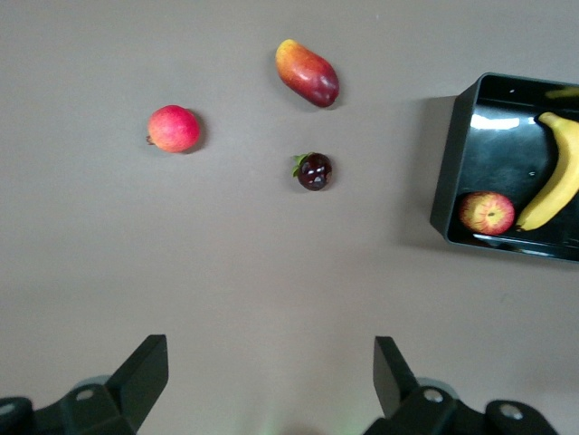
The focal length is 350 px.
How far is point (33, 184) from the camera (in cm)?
64.8
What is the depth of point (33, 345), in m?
0.71
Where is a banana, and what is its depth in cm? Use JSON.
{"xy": [557, 178], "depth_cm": 55.5}
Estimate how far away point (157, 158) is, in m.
0.62
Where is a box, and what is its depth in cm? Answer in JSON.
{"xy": [448, 173], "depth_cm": 55.4}
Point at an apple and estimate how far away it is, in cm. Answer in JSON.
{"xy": [486, 213], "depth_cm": 53.7}
